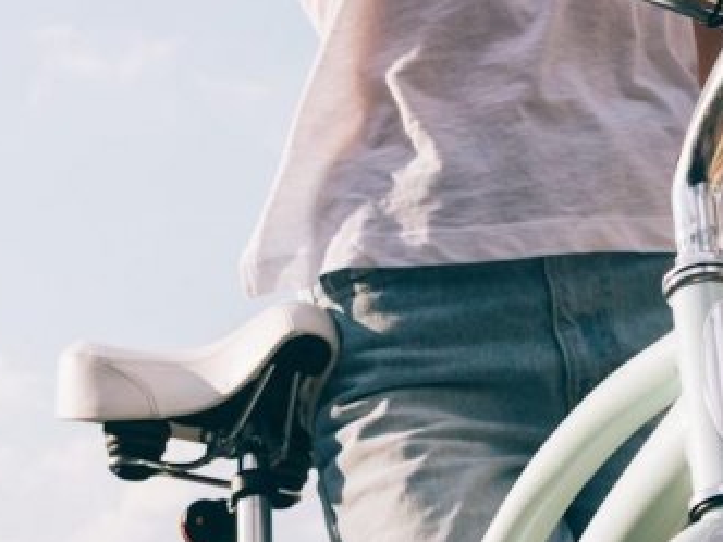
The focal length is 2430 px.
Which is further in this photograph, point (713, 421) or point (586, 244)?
point (586, 244)

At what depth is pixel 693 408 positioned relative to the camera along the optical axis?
1.53 metres

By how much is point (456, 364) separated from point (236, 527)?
40 centimetres

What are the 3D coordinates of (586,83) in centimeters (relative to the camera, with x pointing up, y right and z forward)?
(16, 19, 211)

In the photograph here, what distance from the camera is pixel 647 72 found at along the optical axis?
215 cm

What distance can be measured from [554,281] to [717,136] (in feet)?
1.51

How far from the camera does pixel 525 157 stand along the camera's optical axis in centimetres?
206

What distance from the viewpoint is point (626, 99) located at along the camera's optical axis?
213 centimetres

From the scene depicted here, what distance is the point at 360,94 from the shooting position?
2.15 m

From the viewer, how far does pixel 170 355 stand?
88.9 inches

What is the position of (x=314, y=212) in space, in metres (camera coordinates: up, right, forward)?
(0.05, -0.04, 2.15)

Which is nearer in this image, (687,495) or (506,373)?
(687,495)

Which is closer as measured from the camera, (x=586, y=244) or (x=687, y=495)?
(x=687, y=495)

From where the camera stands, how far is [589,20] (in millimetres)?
2126

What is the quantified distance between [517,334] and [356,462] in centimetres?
18

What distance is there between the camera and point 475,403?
2.03 meters

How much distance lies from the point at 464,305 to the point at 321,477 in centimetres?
25

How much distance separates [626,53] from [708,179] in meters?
0.56

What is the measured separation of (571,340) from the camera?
6.63 ft

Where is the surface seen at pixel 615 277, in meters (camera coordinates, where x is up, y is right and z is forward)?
(-0.01, 0.21, 2.04)

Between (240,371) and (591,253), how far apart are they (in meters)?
0.34
